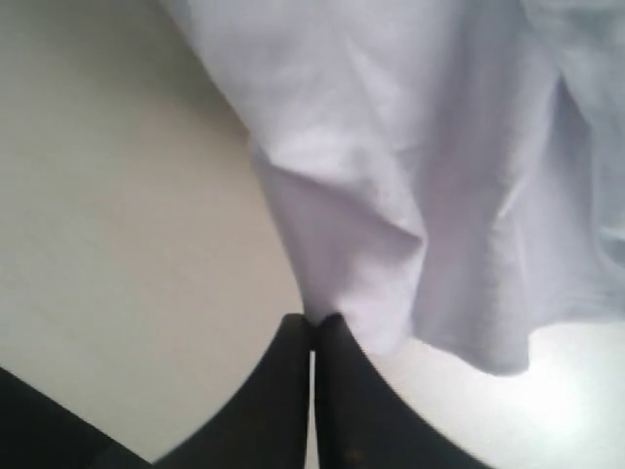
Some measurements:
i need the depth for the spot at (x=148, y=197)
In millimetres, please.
The depth is 142 millimetres.
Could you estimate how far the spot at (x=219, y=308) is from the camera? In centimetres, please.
It's roughly 16.8 centimetres from the lens.
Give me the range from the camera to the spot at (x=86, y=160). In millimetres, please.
135 millimetres from the camera.
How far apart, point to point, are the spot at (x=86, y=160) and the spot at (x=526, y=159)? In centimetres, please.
Just about 12.3 centimetres.
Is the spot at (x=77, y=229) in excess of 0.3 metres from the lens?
no
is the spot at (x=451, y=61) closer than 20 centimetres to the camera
yes
